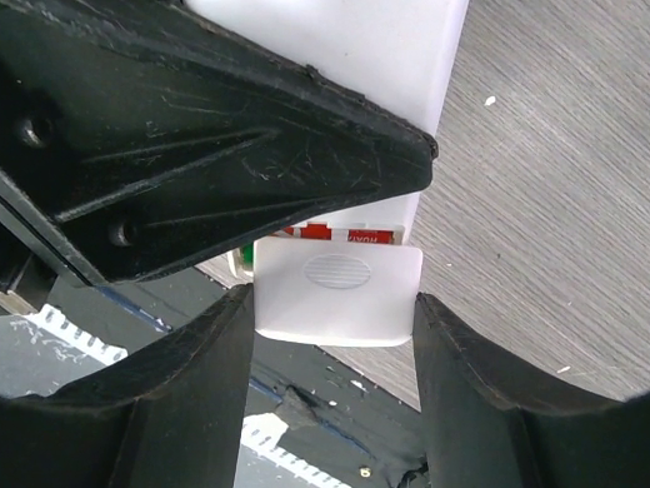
I'd like the distance from the camera to the white battery cover at (336,275). 14.2 centimetres
depth from camera for the red-labelled battery at (341,234) 14.0 centimetres
Roughly how far is the surface at (478,94) from the red-labelled battery at (341,234) in the actual scene? 13.6 centimetres
Which is nearer in depth, the surface at (619,477) or the surface at (609,300)? the surface at (619,477)
Estimate the distance between the camera and the surface at (478,94). 23.4 centimetres
Depth to the surface at (79,383), please. 7.7 centimetres
